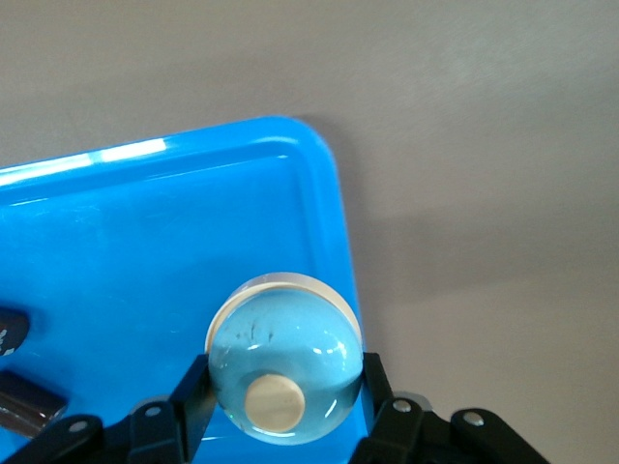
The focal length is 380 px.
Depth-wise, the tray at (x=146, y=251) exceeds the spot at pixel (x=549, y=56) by 4.0 cm.
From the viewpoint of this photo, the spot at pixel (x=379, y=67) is 23.3 cm away.
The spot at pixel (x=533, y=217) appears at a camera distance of 25.2 cm.
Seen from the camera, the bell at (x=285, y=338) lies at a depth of 12.0 cm.
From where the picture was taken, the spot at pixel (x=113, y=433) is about 10.9 cm away.
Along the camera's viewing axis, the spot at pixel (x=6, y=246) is 27.2 cm out.
